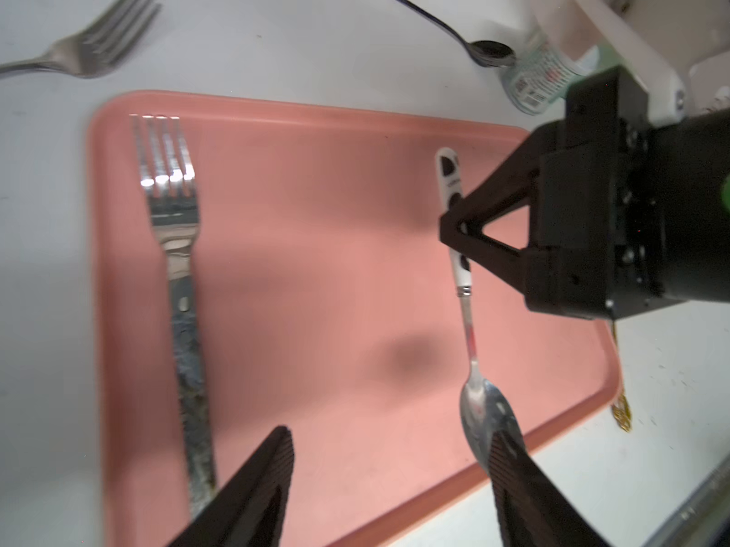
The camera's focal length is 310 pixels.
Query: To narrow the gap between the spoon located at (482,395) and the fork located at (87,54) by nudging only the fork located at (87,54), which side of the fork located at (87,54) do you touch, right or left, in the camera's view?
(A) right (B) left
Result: (B)
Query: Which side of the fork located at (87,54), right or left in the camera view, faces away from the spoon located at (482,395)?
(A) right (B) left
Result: (B)
